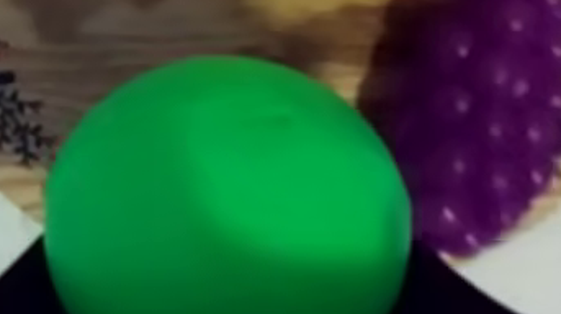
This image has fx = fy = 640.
Prompt: In terms of distance to the camera, which is greater: the spot at pixel (x=452, y=190) or the spot at pixel (x=0, y=255)?
Response: the spot at pixel (x=0, y=255)

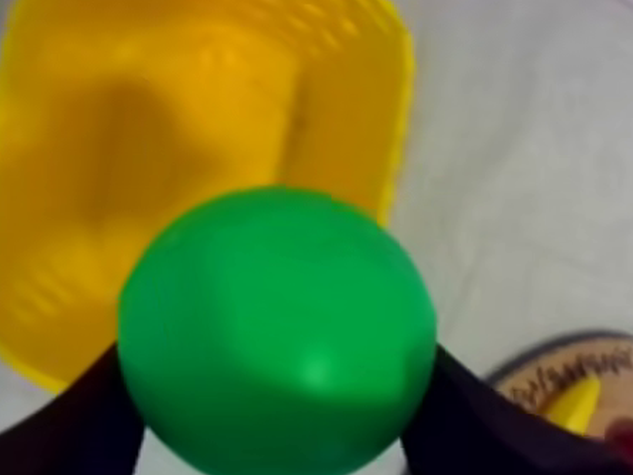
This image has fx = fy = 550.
Prompt: In terms of distance to the camera, which is greater: the spot at pixel (x=568, y=332) or the open basket located at (x=142, y=137)?
Response: the spot at pixel (x=568, y=332)

